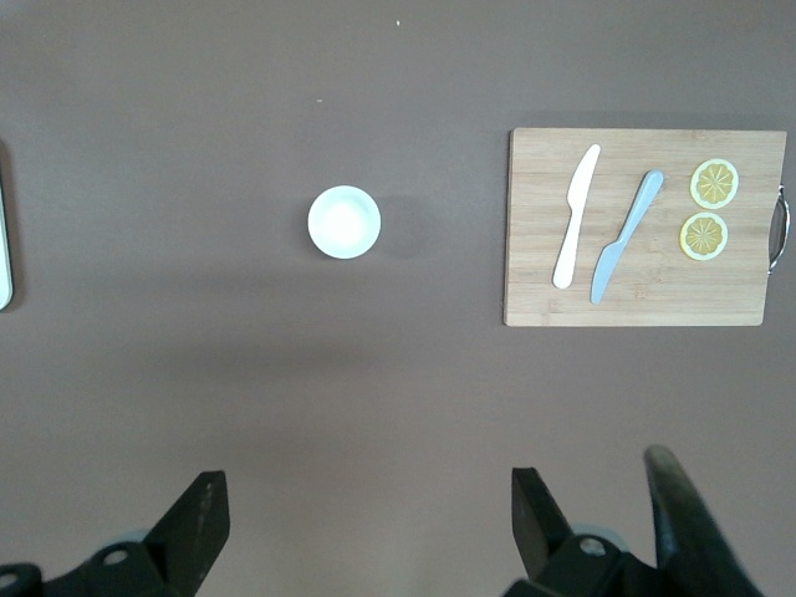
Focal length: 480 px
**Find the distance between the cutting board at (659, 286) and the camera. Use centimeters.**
59.2 cm.

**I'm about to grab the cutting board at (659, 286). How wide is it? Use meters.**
0.321 m.

